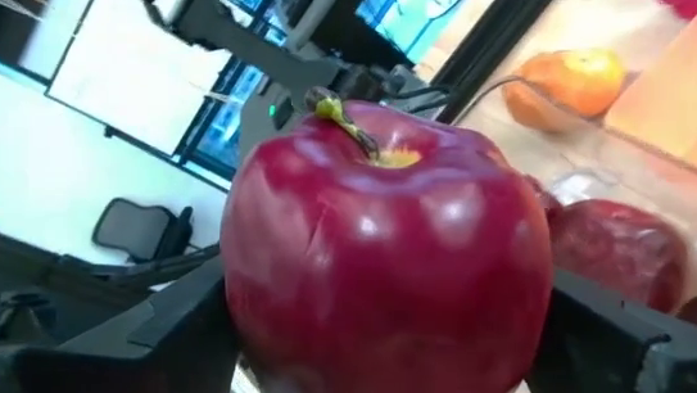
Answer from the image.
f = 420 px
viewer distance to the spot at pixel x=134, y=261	327.5 centimeters.
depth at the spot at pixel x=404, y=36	277.8 centimeters.
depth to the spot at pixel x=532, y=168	37.6 centimeters.
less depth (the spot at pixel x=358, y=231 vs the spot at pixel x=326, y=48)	The spot at pixel x=358, y=231.
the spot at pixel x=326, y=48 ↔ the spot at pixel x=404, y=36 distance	219.9 centimeters.
